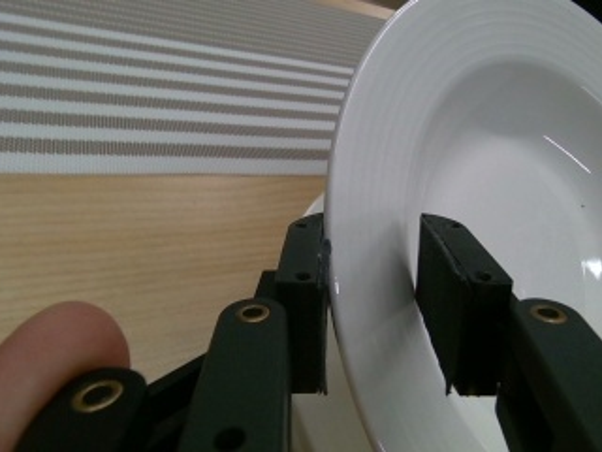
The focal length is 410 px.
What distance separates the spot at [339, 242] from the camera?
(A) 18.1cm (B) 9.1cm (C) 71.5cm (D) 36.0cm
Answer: (B)
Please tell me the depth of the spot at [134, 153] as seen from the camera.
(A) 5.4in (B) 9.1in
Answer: (B)
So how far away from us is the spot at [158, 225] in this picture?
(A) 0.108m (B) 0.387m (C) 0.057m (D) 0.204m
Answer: (D)
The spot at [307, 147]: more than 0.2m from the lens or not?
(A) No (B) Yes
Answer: (B)
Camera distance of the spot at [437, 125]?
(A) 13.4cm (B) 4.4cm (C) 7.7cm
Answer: (A)
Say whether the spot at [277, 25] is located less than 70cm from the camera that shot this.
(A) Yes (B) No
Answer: (A)
